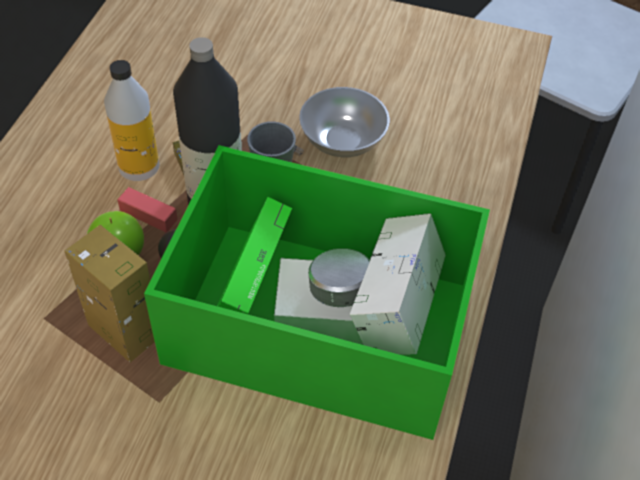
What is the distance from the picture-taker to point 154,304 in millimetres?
1105

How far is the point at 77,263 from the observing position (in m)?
1.117

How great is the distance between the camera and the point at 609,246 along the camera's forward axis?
1476mm

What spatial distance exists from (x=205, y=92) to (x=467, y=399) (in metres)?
1.240

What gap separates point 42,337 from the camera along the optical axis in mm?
1248

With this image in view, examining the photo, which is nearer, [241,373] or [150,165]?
[241,373]

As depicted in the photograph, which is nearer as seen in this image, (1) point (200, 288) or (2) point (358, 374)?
(2) point (358, 374)

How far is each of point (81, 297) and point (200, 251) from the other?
17.2 cm

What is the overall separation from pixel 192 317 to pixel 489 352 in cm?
129.1

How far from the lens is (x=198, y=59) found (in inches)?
45.73

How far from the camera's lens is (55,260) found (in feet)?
4.362

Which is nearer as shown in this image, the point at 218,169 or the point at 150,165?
the point at 218,169

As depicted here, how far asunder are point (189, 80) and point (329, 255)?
0.295 metres

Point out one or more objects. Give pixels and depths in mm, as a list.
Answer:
- block [147,209]: 1354 mm

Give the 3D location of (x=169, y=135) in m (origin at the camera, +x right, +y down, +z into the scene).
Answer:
(-0.249, -0.173, 1.492)

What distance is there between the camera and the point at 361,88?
62.01 inches

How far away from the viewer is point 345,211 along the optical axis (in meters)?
1.264

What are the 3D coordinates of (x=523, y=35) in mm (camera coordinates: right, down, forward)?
(378, -380, 1675)
